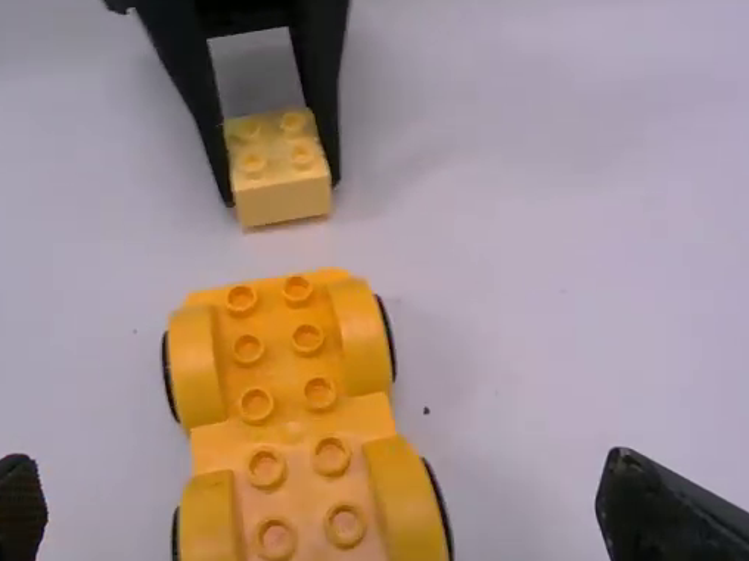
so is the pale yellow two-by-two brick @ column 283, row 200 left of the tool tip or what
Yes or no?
Yes

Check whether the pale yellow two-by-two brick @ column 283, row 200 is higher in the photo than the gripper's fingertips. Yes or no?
Yes.

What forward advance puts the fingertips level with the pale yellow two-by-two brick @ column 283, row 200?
Depth-wise, along the approach, the pale yellow two-by-two brick @ column 283, row 200 lies in front of the fingers by 11.8 cm.

